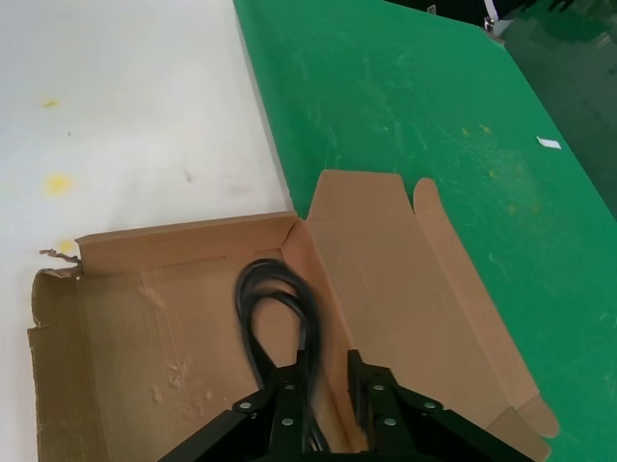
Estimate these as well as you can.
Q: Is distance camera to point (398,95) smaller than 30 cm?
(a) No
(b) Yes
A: a
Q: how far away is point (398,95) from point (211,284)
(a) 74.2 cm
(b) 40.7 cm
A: b
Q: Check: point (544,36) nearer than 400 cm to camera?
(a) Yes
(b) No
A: a
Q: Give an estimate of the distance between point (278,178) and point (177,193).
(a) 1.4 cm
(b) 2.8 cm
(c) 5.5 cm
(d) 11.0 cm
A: d
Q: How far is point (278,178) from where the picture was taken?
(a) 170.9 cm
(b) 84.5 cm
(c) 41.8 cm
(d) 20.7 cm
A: c
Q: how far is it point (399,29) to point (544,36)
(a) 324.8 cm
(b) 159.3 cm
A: a
